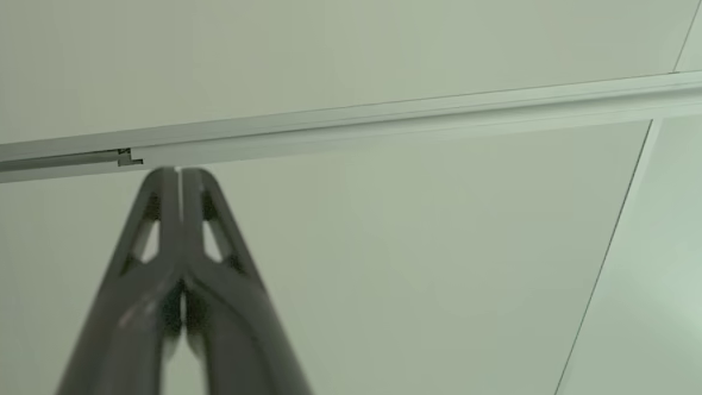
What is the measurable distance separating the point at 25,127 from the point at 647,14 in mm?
828

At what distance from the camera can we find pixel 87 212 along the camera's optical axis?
770mm

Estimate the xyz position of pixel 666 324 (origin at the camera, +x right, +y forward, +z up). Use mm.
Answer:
(584, 1312, -236)

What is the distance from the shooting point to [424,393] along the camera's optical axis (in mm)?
1231

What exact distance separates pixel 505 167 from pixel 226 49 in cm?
47.9

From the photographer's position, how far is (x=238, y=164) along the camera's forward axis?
809 mm

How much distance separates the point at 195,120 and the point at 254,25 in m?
0.147

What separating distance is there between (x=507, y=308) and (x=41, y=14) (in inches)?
36.32

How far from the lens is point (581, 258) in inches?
44.66

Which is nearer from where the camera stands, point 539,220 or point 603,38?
point 603,38

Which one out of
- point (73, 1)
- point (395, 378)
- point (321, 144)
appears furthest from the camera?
point (395, 378)

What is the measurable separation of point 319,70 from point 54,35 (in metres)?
0.334

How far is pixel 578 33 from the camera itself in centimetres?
84.8

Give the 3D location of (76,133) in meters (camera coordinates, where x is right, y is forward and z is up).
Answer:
(-0.345, 0.689, 0.079)

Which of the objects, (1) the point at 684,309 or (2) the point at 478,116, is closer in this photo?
(2) the point at 478,116

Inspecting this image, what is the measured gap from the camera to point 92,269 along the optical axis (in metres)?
0.824

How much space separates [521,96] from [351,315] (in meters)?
0.445

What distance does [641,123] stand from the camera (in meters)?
0.996

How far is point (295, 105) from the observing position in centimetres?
77.4

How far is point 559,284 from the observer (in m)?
1.159

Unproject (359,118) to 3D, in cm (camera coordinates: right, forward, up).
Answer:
(1.1, 82.6, 11.0)

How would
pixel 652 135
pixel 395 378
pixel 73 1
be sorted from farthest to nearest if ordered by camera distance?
1. pixel 395 378
2. pixel 652 135
3. pixel 73 1
